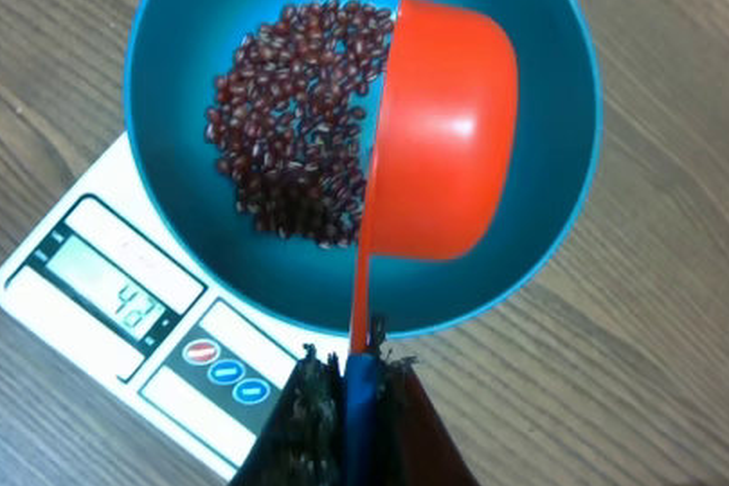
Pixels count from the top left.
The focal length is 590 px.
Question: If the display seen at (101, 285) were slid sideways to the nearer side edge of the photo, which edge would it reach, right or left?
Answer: Left.

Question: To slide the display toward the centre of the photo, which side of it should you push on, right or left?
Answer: Left.

